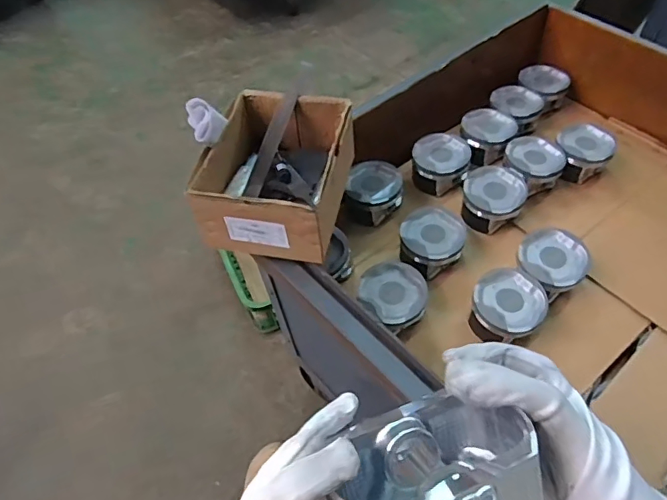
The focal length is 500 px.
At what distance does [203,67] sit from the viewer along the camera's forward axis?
2032mm

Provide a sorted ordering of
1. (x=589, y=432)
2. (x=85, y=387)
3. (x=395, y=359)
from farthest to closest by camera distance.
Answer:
(x=85, y=387) → (x=395, y=359) → (x=589, y=432)

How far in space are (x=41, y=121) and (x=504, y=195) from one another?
1.744 metres

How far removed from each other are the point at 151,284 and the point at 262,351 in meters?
0.403

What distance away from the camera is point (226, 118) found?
60.2 cm

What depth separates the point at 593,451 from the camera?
0.219 meters

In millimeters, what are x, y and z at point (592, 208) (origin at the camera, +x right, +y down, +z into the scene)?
(416, -67, 781)

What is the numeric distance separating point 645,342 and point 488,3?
1.893 metres

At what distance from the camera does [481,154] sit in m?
0.824

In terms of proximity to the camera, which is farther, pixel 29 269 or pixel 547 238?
pixel 29 269

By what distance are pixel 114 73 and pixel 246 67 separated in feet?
1.678

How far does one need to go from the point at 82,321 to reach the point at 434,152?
104.0 centimetres

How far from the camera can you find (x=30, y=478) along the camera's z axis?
44.52 inches

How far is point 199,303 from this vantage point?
4.617 ft

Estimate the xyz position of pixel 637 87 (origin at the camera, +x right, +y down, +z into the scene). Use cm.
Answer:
(53.3, -28.4, 84.8)

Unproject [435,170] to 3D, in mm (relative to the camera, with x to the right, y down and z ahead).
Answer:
(161, -126, 777)

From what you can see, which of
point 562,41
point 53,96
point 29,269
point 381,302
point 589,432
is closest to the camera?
point 589,432

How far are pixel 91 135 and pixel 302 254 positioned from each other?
4.861 ft

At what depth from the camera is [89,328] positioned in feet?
4.340

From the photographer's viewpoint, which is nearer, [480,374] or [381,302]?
[480,374]

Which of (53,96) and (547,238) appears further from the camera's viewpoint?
(53,96)

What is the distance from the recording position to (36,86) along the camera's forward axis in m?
1.967

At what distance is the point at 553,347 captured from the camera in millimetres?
650
